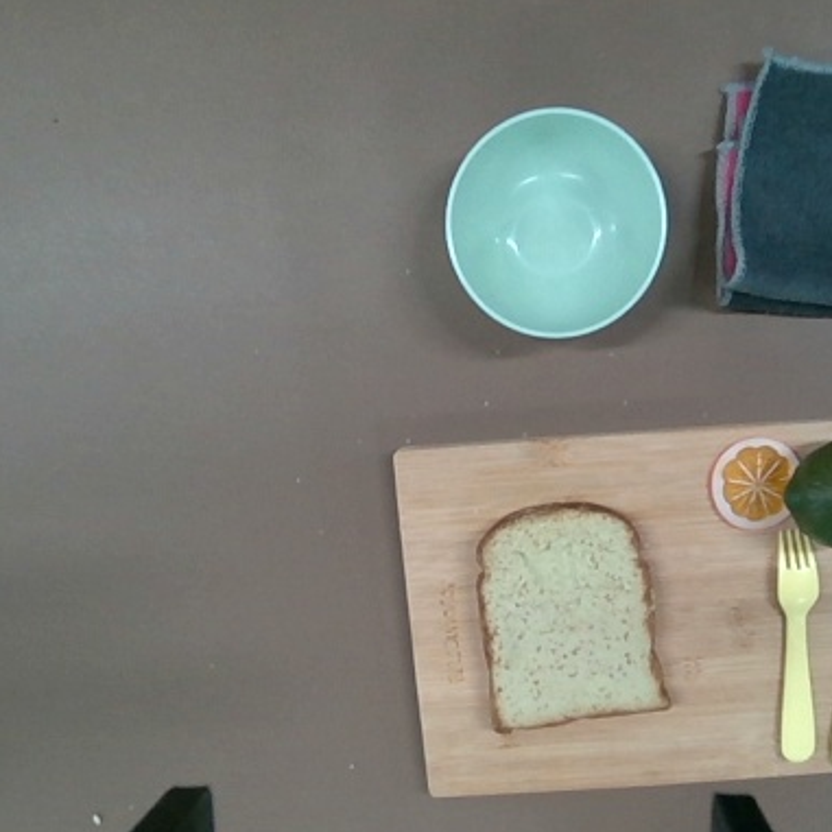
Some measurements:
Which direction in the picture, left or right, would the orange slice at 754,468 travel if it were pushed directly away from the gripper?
Right
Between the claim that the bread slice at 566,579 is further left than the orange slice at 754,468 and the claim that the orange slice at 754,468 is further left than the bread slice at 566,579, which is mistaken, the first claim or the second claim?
The second claim
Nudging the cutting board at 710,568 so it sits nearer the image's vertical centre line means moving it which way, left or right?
Left
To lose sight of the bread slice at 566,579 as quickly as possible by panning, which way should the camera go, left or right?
Left
